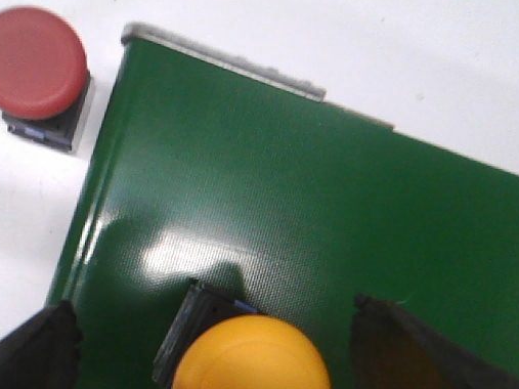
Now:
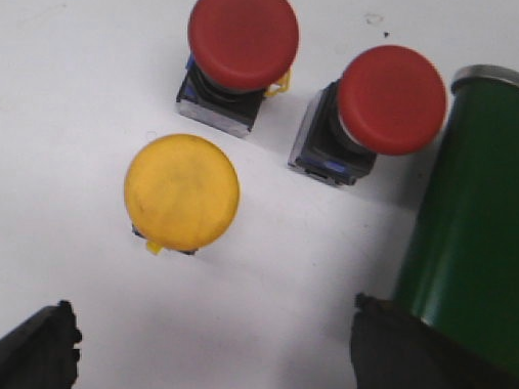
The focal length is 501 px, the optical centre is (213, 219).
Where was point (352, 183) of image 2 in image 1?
[71, 148]
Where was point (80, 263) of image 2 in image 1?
out of view
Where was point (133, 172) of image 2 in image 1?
out of view
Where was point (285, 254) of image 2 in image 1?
[20, 222]
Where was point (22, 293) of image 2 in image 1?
out of view
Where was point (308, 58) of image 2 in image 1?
hidden
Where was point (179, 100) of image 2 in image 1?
out of view
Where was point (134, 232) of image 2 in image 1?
out of view
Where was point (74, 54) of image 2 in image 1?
out of view
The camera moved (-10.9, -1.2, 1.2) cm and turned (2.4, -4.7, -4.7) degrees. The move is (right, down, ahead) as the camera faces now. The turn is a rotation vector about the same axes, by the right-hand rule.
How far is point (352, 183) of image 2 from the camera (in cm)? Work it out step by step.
Same point in image 1: (71, 148)
Lens distortion: small
Corrected for the turn = (71, 148) rotated by (-2.4, 4.7, 4.7) degrees = (120, 161)
Disparity in x = 120 - 352 = -232 px
Pixels from centre = 120 - 213 = -93 px
Depth = (focal length * move right - pixels from centre * move ahead) / disparity = (501 * (-10.9) - (-93) * 1.2) / (-232) = (-5460.9 - (-111.6)) / (-232) = -5349.3 / (-232) = 23.1 cm
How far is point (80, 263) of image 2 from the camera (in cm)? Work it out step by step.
Same point in image 1: out of view, so can't triangulate
Estimated depth: about 23.2 cm
